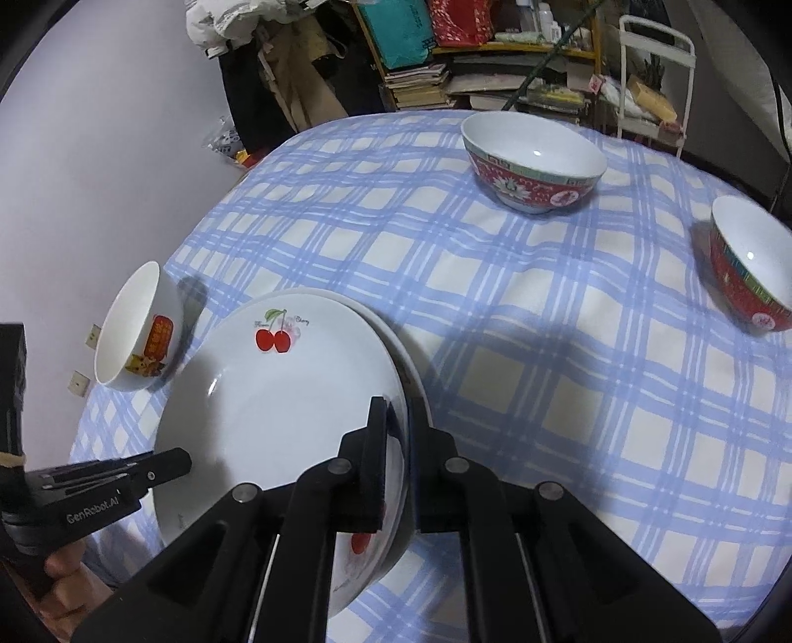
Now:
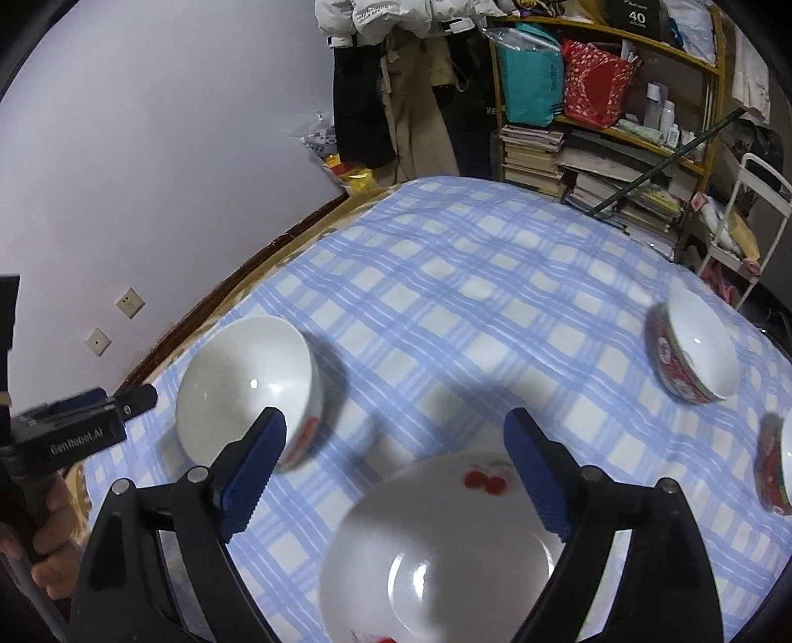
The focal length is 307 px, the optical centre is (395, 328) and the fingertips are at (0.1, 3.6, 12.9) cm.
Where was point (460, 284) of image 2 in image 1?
[322, 196]
